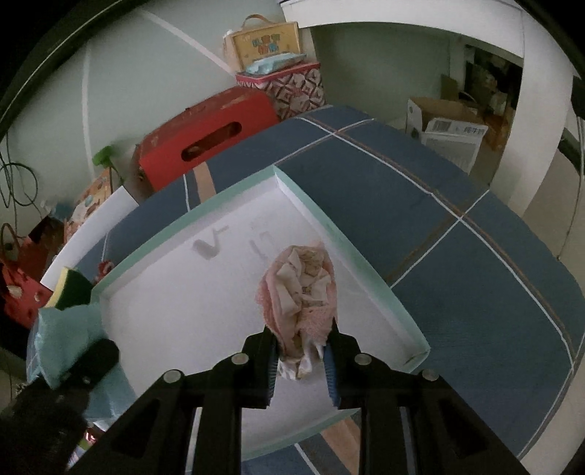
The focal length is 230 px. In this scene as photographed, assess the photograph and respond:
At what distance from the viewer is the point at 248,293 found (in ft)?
0.628

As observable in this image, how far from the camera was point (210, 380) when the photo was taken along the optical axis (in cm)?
6.5

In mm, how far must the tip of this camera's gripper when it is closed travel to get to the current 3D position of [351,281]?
65

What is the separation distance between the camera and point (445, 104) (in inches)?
15.58

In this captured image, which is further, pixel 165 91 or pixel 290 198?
pixel 165 91

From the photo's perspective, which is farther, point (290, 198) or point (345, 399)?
point (290, 198)

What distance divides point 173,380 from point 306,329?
0.191 ft

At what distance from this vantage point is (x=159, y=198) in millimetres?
331

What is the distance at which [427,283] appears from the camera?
0.158m

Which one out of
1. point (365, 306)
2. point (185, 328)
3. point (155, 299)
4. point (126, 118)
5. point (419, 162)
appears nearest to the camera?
point (365, 306)

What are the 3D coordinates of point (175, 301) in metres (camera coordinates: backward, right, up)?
(-0.202, -0.123, -0.045)

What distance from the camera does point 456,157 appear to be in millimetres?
454

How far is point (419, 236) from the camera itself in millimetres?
180

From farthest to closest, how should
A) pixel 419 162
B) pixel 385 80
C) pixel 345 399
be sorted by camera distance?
pixel 385 80
pixel 419 162
pixel 345 399

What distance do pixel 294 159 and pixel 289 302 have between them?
24.3 cm

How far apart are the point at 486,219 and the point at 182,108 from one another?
0.778m

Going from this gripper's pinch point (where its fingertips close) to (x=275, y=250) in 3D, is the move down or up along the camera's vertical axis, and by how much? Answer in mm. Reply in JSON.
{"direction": "up", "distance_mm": 43}

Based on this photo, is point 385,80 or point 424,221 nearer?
point 424,221

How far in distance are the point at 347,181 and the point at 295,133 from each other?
6.35 inches

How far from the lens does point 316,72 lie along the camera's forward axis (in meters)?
0.468

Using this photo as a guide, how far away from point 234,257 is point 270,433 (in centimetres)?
16.2

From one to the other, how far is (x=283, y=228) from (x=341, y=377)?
0.169 meters

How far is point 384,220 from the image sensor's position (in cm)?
19.7

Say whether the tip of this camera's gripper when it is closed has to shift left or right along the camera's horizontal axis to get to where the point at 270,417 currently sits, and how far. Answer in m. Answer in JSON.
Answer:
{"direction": "left", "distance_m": 0.020}

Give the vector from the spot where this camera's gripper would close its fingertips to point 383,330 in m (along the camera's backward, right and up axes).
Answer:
(-0.021, 0.063, -0.017)

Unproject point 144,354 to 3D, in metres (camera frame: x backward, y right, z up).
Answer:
(-0.176, -0.156, -0.100)

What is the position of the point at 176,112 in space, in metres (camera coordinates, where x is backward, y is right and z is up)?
(-0.518, -0.371, 0.450)
